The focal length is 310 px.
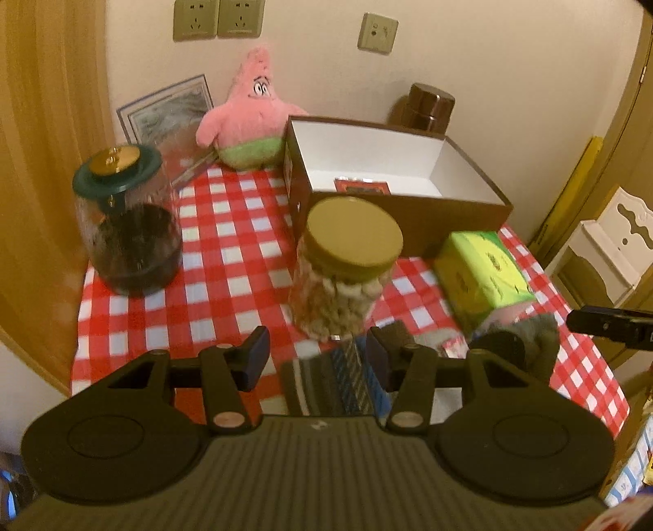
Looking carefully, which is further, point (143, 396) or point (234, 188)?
point (234, 188)

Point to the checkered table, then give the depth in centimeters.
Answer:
[229, 253], 41.4 centimeters

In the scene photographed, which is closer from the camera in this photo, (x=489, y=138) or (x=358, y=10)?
(x=358, y=10)

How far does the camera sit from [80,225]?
0.794 ft

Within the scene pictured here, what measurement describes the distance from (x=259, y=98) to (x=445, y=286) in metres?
0.446

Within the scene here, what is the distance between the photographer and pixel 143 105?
369mm

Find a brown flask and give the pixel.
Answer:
(429, 108)

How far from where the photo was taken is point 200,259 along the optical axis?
39.6 cm

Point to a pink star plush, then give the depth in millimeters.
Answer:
[253,119], 478 millimeters

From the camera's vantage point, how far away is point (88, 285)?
322 millimetres

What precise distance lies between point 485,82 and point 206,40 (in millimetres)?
752

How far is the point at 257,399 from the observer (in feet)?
0.938

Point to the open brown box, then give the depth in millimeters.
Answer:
(408,213), 389 millimeters

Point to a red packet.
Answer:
(361, 186)

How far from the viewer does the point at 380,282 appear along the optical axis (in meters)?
0.294

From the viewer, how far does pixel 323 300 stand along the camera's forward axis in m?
0.294

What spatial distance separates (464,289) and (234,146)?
0.437m

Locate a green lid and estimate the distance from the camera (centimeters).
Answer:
[144,173], 25.1 centimeters

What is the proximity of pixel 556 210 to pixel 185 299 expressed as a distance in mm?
1877

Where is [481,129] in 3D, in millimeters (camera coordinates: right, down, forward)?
(528, -420, 824)

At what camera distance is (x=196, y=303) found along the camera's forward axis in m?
0.349

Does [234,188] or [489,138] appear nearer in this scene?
[234,188]

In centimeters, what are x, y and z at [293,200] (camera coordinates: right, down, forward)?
(-3.8, -8.6, 44.3)
